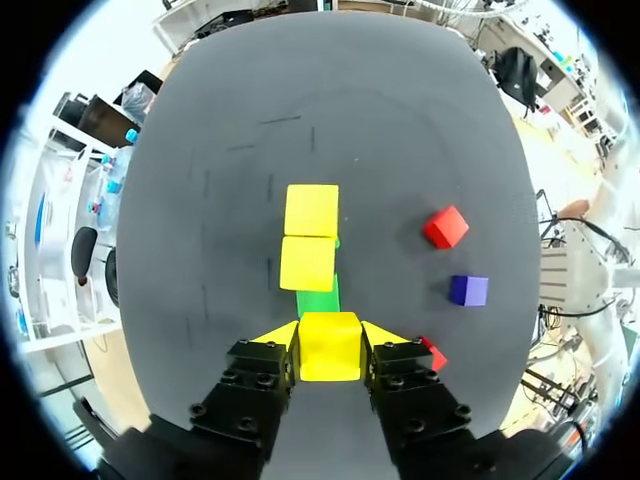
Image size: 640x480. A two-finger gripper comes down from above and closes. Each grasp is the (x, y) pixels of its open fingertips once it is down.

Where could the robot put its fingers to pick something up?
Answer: [[420, 204], [460, 250]]

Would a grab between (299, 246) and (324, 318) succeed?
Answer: No

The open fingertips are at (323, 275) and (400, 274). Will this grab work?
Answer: No

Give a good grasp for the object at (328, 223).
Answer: [[279, 238], [352, 243]]

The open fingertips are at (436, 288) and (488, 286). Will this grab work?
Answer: Yes

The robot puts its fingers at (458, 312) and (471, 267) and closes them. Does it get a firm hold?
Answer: Yes

